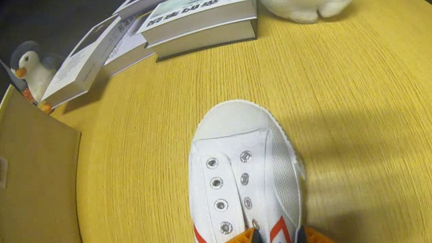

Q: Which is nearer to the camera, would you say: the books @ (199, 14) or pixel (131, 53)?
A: The books @ (199, 14).
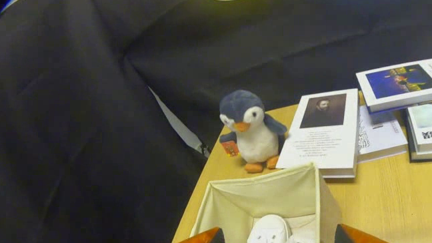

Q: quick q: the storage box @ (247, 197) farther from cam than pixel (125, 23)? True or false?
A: False.
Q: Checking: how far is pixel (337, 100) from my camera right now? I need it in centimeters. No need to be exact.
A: 50 centimeters.
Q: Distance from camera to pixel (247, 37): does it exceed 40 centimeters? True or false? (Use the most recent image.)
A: True.
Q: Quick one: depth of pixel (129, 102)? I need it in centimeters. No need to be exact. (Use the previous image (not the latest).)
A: 33 centimeters.
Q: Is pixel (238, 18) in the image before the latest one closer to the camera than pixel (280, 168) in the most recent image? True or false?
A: True.
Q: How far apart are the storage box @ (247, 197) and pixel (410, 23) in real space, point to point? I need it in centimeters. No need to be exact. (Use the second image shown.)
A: 72 centimeters.
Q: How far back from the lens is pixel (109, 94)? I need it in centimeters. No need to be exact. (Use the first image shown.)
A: 37 centimeters.
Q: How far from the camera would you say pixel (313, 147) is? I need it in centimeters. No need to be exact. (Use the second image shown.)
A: 42 centimeters.
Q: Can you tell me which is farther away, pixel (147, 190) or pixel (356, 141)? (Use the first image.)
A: Pixel (147, 190).
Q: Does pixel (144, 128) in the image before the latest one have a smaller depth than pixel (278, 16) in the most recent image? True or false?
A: True.
